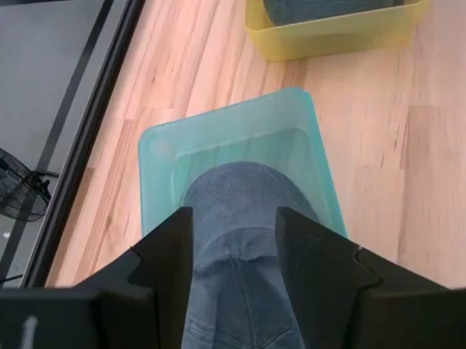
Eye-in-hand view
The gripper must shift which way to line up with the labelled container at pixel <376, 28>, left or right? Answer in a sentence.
To bring the tool in line with the labelled container at pixel <376, 28>, nudge it right.

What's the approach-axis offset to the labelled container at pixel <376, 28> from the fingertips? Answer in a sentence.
For the fingertips to be even with the labelled container at pixel <376, 28>, the arm must advance 286 mm.

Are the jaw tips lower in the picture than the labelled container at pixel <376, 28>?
Yes.

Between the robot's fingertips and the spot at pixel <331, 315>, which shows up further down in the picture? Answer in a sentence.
The spot at pixel <331, 315> is further down in the picture.

